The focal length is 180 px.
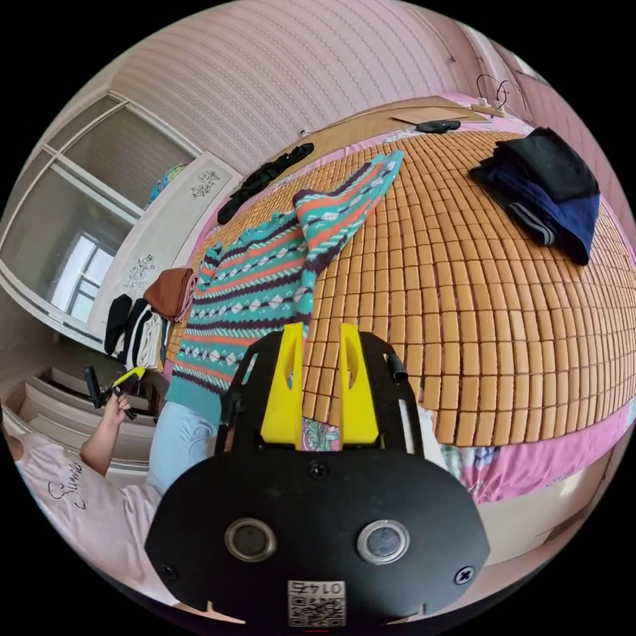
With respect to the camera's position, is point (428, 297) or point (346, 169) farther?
point (346, 169)

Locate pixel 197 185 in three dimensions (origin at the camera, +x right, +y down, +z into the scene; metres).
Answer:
(-1.035, -1.200, 1.130)

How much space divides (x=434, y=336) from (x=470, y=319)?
2.00 inches

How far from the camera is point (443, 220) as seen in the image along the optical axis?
0.782ft

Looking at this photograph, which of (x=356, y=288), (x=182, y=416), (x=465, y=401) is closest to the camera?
(x=465, y=401)

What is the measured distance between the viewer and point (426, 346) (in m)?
0.201

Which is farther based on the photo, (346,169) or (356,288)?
(346,169)

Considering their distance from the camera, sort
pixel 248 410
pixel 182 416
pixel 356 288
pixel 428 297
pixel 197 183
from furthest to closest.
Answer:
pixel 197 183 → pixel 182 416 → pixel 356 288 → pixel 428 297 → pixel 248 410

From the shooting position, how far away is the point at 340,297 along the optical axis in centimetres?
29.8

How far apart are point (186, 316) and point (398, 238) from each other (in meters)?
0.839

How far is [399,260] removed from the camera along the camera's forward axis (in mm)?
261

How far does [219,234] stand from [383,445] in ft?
3.881

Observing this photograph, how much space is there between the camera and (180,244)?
108.3 centimetres

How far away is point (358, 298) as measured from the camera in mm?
278

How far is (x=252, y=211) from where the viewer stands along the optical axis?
0.729 m

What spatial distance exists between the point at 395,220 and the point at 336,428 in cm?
35.7

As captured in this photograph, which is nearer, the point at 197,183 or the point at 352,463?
the point at 352,463

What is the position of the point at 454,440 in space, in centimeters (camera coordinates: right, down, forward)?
(15.0, 12.7, 14.6)

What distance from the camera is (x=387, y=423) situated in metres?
0.061

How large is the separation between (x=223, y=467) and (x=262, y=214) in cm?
81.0

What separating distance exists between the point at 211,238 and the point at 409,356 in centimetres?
125.9

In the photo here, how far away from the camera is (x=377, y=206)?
12.91 inches

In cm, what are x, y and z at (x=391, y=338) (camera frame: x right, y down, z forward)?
(9.6, 1.8, 22.9)
